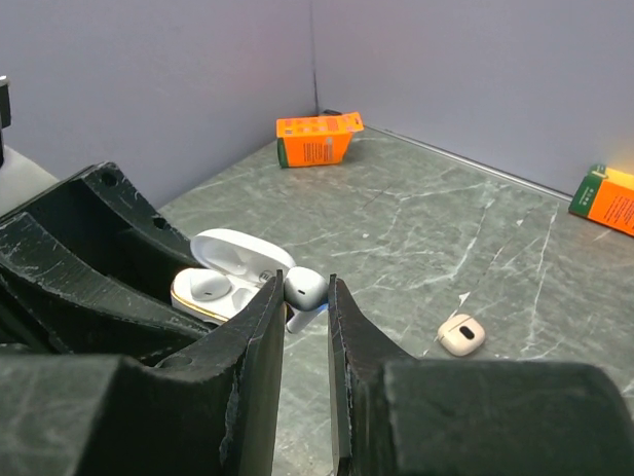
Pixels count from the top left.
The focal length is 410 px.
**Question:** Which one is more distant from the lens: the surface at 560,216 or the surface at 36,304?
**Answer:** The surface at 560,216

**Question:** distance from camera to the surface at 457,168? Answer in meters.
**Answer:** 0.764m

**Question:** I need to know which of the surface at 188,205 and the surface at 572,13 is farther from the camera.
**Answer:** The surface at 188,205

**Question:** Give the depth of the surface at 149,299 relative to the camera. Answer in meters.
**Answer:** 0.176m

**Question:** Are the camera and the surface at 589,104 separated by more than 0.8m?
**Answer:** No

**Question:** Could you work out the distance between the surface at 149,299 and the surface at 188,205? Answer in meters.
**Answer:** 0.573m

**Question:** how far the surface at 457,168 from the surface at 572,13
Answer in meters.
**Answer:** 0.289m

